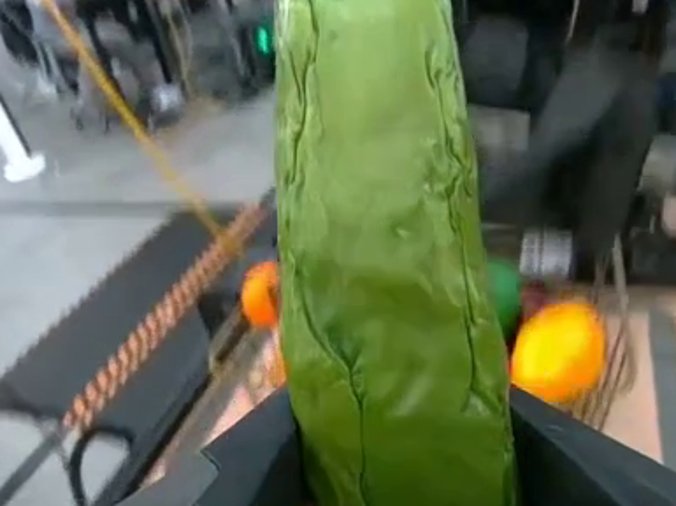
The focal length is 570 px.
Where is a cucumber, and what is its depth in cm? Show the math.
Location: (390, 296)
Edges: (281, 321), (494, 303)
Span in pixels = sqrt((494 - 281)**2 + (321 - 303)**2) = 214 px
Actual span ~ 3.1 cm
Depth = focal length * actual span / span in pixels = 570 * 3.1 / 214 = 8.3 cm
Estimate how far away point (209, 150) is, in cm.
389.7
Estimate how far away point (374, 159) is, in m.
0.077
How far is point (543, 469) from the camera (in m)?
0.081
